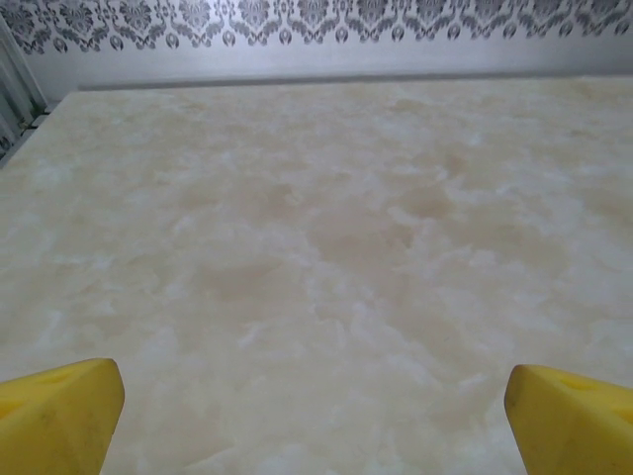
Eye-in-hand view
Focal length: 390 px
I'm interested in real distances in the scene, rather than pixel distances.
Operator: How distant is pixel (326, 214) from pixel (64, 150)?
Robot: 25.1 cm.
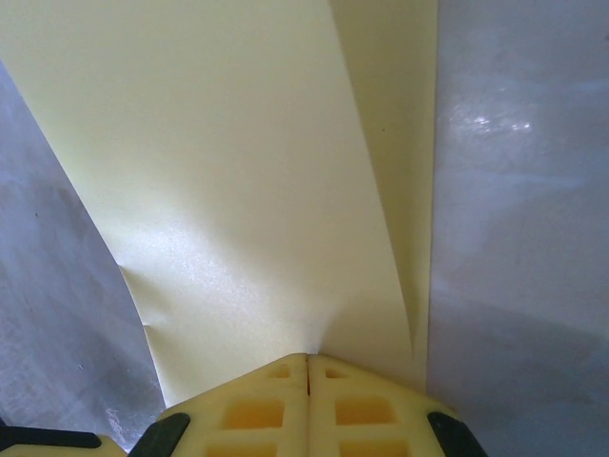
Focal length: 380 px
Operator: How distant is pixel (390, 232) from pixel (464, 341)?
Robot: 2.4 cm.
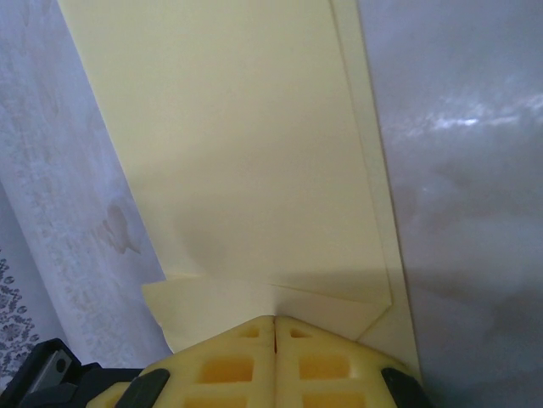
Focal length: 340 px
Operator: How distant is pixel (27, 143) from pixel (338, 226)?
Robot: 31.1 cm.
